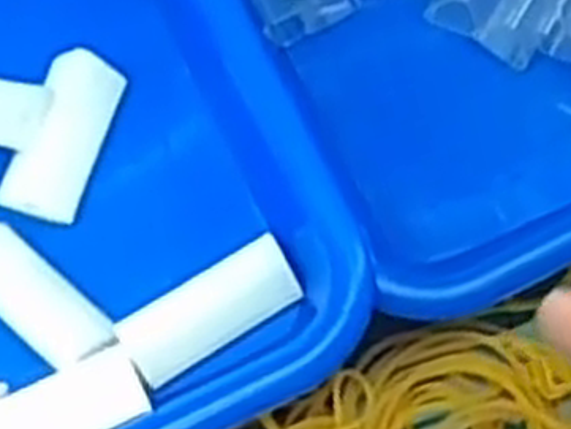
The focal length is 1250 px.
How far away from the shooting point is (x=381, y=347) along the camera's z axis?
1.103ft

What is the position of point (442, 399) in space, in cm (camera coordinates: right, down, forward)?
(4.1, 4.9, 33.0)

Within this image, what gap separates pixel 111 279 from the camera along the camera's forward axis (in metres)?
0.343

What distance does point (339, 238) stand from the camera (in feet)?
1.046

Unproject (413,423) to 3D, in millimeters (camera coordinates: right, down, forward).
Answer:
(34, 54, 329)

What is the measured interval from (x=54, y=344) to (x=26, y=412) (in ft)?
0.066

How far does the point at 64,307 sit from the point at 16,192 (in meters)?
0.036

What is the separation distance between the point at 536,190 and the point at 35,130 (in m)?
0.138

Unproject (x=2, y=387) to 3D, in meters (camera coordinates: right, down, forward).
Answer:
(-0.069, 0.042, 0.328)

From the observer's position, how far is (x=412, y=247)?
1.125ft

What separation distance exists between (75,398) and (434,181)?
11.2 cm

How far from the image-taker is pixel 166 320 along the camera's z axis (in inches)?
12.89

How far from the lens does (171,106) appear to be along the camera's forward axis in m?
0.365

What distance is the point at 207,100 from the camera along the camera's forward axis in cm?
36.6

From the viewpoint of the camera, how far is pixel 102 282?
342 mm

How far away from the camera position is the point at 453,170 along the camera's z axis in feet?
1.165
